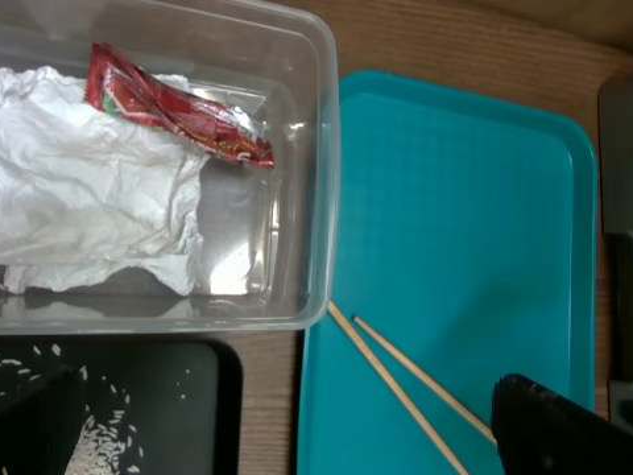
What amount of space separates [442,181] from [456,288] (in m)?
0.099

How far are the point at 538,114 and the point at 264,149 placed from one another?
29.3 centimetres

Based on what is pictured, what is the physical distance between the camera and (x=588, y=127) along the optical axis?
482 millimetres

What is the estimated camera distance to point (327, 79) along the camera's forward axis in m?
0.254

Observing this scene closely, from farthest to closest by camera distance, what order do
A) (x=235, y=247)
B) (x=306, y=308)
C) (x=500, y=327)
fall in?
(x=500, y=327) → (x=235, y=247) → (x=306, y=308)

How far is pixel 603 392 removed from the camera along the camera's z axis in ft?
1.497

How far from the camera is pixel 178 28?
27.0cm

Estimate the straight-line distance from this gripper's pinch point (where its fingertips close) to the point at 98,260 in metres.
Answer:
0.223

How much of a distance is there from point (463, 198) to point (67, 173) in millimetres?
330

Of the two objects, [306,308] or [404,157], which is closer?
[306,308]

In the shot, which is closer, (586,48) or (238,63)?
(238,63)

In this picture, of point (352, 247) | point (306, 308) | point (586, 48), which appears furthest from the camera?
point (586, 48)

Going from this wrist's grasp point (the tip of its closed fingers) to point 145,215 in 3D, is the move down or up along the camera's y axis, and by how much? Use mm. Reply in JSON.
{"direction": "up", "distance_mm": 48}

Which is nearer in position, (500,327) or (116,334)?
(116,334)

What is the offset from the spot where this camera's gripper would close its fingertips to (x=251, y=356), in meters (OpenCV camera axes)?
(-0.044, 0.058, 0.234)

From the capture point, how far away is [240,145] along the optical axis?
297mm

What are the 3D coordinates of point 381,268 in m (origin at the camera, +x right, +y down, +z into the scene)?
(0.055, 0.027, 0.373)

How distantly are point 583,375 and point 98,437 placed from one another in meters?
0.439

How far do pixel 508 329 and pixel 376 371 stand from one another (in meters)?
0.144

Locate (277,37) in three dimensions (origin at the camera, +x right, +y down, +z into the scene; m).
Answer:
(-0.024, -0.124, 0.265)

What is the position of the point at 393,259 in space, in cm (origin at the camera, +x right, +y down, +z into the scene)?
(6.6, 1.9, 37.8)

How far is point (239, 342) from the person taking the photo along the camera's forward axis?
326mm

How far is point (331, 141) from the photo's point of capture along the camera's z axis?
0.822ft

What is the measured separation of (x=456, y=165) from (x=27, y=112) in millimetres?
348

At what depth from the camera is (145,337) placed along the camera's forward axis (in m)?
0.300

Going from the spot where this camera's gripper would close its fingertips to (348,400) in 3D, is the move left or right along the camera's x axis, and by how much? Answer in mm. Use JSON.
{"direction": "right", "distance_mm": 33}

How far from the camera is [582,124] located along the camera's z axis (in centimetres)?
47.8
